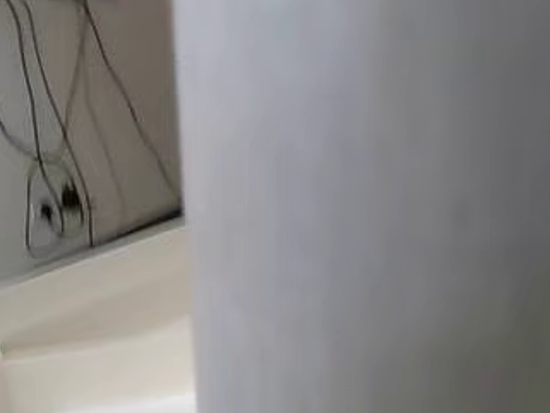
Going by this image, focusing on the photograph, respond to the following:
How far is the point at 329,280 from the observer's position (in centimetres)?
6.8

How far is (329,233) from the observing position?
0.218 feet

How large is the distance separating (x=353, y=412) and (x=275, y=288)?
1.5cm

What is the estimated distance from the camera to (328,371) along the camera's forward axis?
7.1cm

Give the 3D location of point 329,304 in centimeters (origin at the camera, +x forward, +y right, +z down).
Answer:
(6.9, 0.6, 1.0)

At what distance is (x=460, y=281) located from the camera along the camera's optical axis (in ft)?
0.21

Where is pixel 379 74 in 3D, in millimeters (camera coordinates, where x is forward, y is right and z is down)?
(60, 9, -11)

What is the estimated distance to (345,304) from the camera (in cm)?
6.8

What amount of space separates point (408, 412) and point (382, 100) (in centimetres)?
3.1

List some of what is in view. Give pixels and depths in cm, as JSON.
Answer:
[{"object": "white leg", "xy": [494, 233], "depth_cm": 6.2}]

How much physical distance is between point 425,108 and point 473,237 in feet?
0.04

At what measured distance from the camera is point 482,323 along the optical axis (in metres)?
0.07

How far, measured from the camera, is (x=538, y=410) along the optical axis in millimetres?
68

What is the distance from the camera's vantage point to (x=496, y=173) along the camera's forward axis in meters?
0.06
